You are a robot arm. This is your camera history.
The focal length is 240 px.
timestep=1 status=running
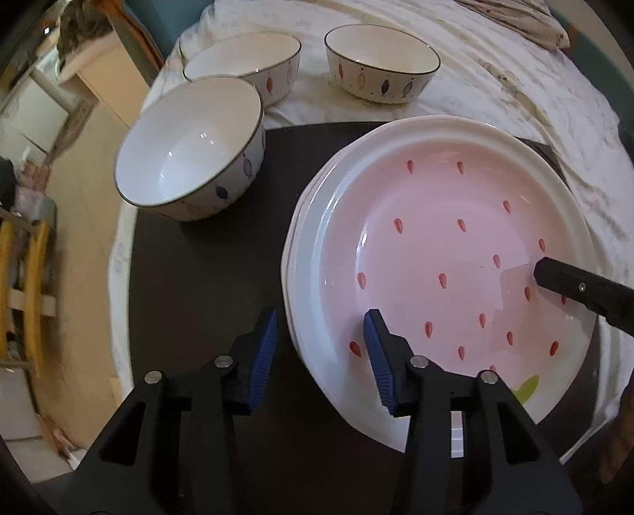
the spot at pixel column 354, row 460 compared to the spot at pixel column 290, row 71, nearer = spot at pixel column 354, row 460
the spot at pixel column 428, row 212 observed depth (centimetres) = 13.6
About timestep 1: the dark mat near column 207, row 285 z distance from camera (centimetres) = 15.7
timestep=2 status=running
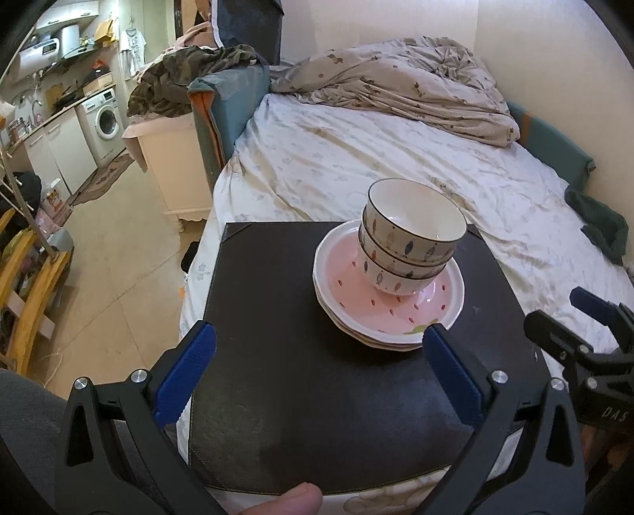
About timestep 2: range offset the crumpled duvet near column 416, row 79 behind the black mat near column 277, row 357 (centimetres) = 58.1
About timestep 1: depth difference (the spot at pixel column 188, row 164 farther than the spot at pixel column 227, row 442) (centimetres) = 12.3
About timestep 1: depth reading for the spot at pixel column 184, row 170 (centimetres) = 16.5
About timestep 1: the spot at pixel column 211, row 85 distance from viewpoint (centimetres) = 13.9
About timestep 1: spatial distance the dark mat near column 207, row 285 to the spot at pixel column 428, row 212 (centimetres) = 15.4
